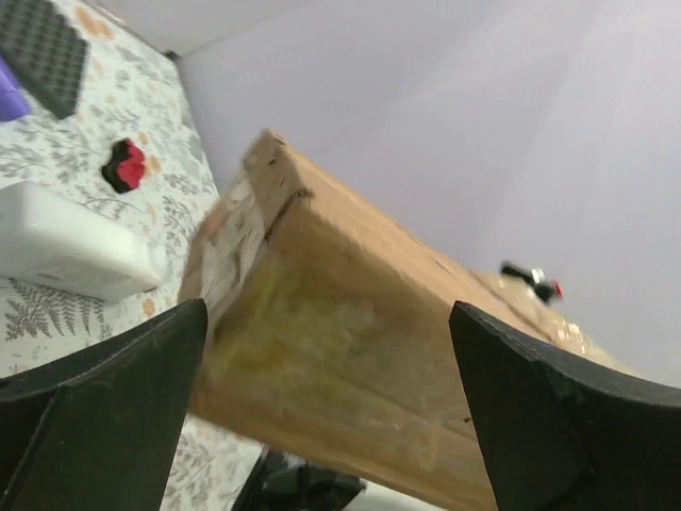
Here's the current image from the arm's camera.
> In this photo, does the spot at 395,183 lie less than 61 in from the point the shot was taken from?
yes
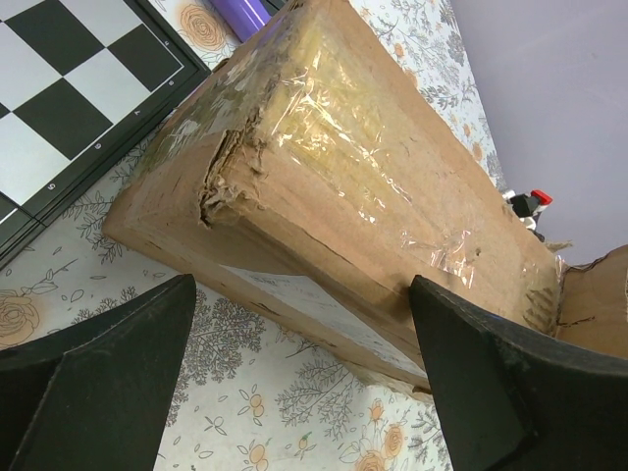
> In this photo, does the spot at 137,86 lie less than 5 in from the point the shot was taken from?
no
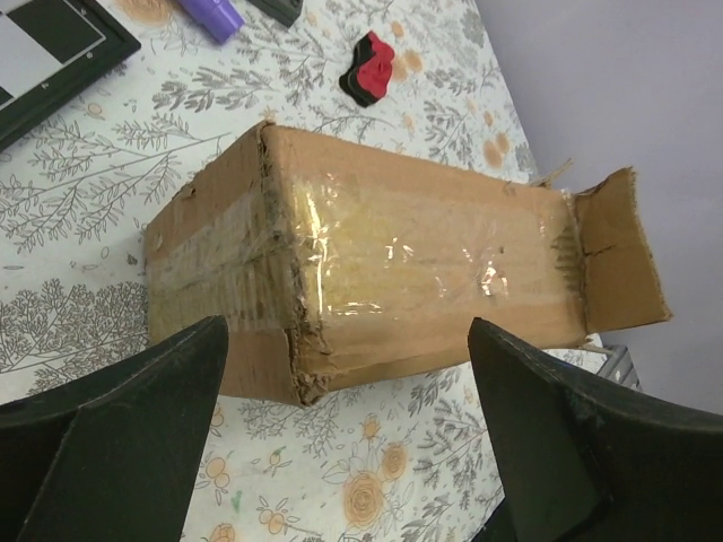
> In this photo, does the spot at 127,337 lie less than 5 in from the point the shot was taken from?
no
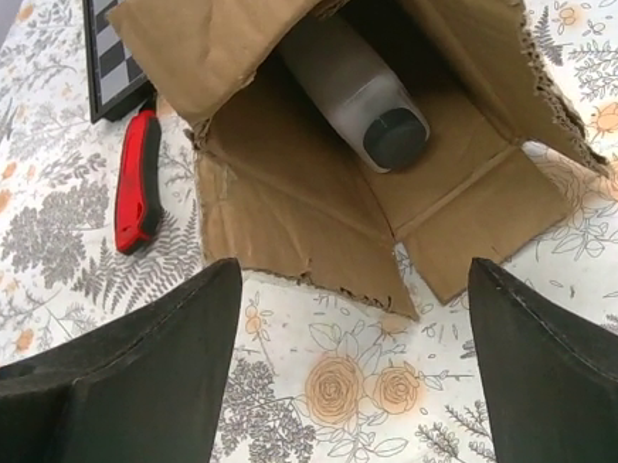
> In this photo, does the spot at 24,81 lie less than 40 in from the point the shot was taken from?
yes
